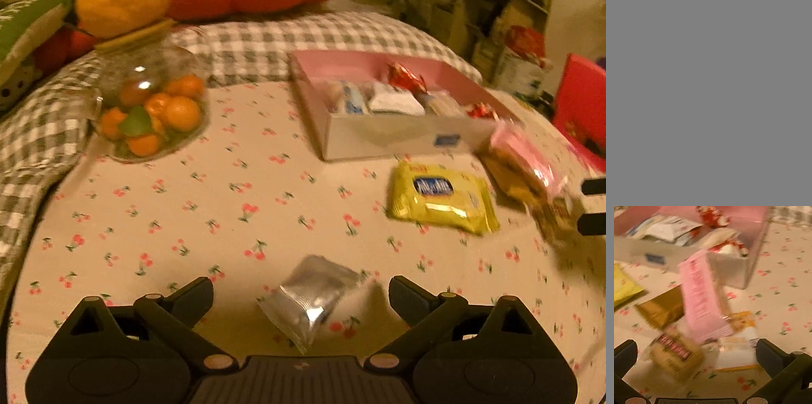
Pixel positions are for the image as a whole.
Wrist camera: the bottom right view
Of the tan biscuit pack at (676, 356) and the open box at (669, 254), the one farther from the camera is the open box.
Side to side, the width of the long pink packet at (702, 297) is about 1.6 in.
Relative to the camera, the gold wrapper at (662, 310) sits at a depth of 8.4 in.
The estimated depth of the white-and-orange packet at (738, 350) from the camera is 7.0 in.
